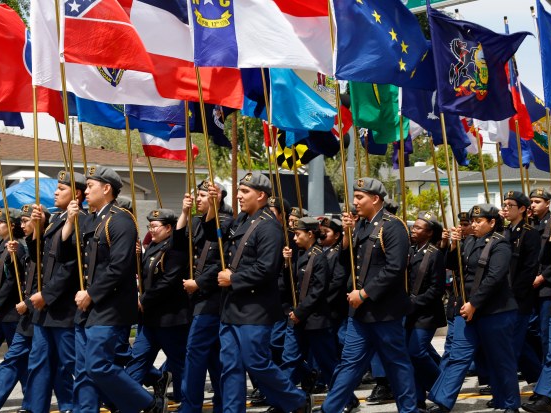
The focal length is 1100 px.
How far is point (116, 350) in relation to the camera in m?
8.82

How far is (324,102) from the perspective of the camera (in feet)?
38.0

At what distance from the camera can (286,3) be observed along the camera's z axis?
35.1 feet

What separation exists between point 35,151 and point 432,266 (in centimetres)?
394

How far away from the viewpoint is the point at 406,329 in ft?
34.6

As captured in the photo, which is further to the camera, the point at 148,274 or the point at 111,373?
the point at 148,274

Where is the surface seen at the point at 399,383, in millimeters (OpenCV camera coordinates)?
(984, 1405, 8730)

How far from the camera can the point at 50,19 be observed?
1005cm

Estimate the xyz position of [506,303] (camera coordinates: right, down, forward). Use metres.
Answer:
(1.97, 0.83, 9.37)

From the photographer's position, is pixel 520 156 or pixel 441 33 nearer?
pixel 441 33

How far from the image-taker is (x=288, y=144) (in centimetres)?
1242

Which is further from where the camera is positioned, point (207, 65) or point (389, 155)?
point (389, 155)

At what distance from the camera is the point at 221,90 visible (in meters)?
10.8

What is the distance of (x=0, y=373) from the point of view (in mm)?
9541

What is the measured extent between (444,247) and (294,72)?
245 centimetres

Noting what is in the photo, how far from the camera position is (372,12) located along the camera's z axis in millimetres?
9965

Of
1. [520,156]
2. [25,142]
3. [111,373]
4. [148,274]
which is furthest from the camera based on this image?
[25,142]

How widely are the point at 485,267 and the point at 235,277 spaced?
2322mm

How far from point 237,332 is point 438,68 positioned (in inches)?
134

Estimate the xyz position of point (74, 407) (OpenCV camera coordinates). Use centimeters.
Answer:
(-158, 158, 865)

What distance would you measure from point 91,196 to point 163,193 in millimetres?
23109

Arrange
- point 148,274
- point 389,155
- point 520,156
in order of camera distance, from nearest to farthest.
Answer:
point 148,274, point 520,156, point 389,155

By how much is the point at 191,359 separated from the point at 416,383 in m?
2.29
